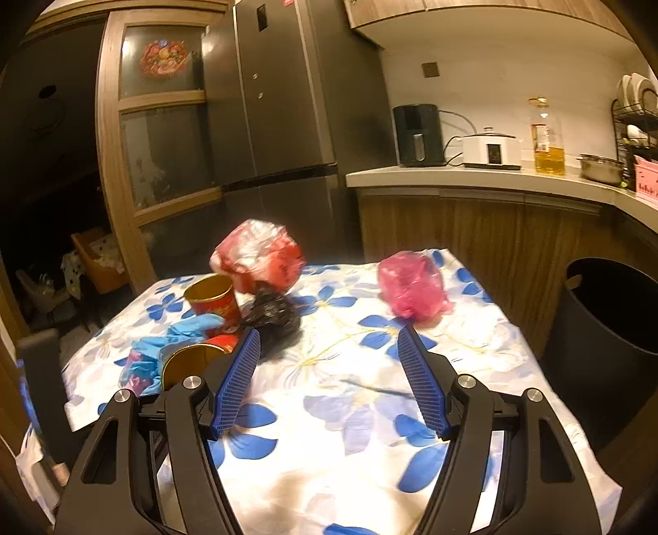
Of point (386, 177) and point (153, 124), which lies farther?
point (153, 124)

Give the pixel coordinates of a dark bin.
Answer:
(609, 329)

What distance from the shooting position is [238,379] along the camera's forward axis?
88 mm

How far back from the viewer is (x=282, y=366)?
0.852ft

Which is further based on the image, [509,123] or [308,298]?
[509,123]

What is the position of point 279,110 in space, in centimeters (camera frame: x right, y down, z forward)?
(-18.0, -59.0, 80.2)

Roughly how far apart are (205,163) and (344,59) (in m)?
0.912

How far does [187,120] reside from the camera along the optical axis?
1.053 m

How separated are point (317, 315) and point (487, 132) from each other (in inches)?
41.78

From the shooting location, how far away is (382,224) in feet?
3.017

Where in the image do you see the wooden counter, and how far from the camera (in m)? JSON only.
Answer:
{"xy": [473, 179], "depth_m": 0.648}

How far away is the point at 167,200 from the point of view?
3.518ft

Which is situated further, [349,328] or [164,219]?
[164,219]

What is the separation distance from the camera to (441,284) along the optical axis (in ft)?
0.961

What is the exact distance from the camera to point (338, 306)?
1.191 feet

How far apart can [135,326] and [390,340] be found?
0.430 meters

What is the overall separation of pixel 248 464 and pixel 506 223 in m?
0.849

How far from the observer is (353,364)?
24.8 centimetres

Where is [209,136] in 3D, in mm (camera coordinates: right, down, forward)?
(-673, -752, 1191)
